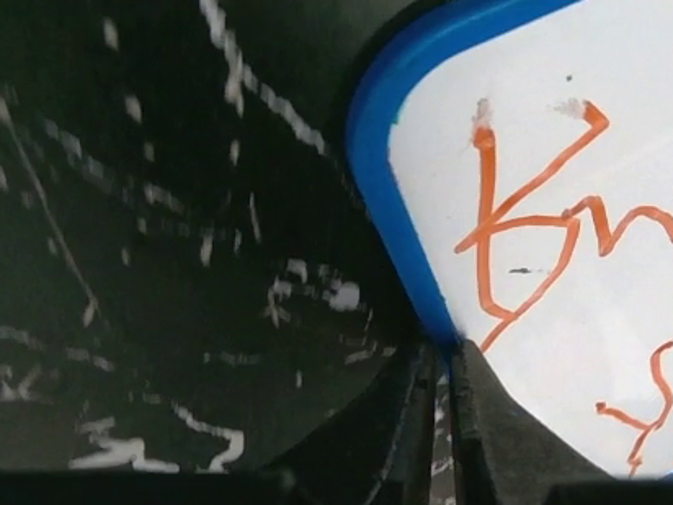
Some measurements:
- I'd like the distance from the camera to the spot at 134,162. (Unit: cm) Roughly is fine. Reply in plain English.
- 10cm.
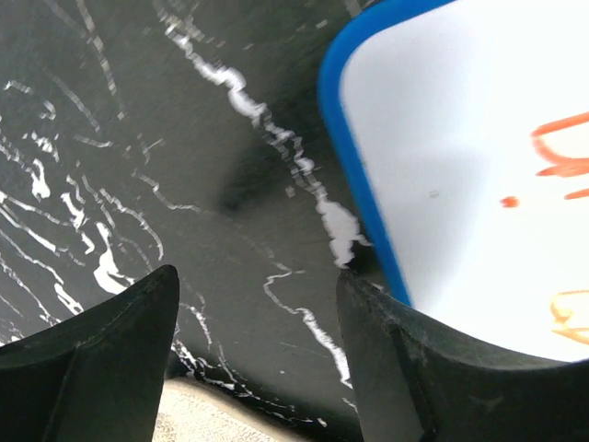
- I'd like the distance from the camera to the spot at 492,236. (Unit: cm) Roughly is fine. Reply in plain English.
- 13cm.
